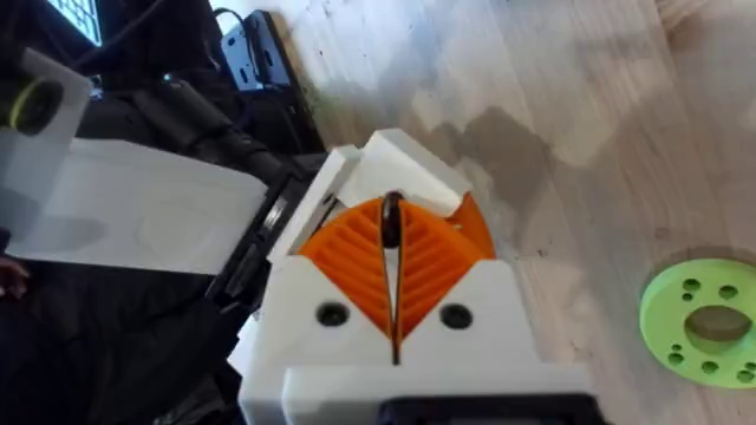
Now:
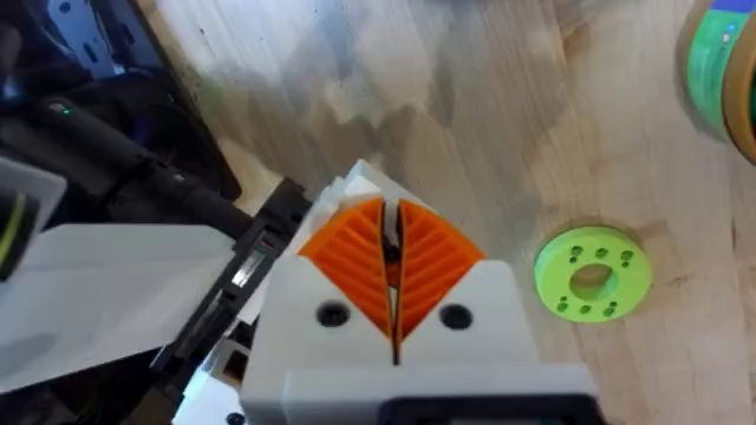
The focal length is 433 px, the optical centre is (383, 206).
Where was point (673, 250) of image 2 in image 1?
out of view
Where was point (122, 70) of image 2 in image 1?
[261, 86]
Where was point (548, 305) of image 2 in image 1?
[656, 353]
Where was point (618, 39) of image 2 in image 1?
[741, 25]
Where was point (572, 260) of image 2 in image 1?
[685, 297]
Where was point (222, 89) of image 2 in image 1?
[333, 102]
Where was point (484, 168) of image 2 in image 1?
[576, 180]
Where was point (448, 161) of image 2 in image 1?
[534, 171]
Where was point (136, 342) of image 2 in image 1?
[182, 263]
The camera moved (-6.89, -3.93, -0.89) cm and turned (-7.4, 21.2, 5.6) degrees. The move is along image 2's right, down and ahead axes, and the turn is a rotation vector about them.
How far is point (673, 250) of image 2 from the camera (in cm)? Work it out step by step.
Same point in image 1: out of view, so can't triangulate
Depth by eye ≈ 35.7 cm
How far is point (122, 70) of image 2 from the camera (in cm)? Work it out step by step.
Same point in image 1: (261, 86)
Lens distortion: small
With the camera's turn undone = (261, 86) rotated by (7.4, -21.2, -5.6) degrees = (26, 14)
Parallax in x = 26 - 122 = -96 px
Pixels from centre = 26 - 383 = -357 px
Depth = (focal length * move right - pixels from centre * move ahead) / parallax = (433 * (-6.89) - (-357) * (-0.89)) / (-96) = (-2983.37 - 317.73) / (-96) = -3301.1 / (-96) = 34.4 cm
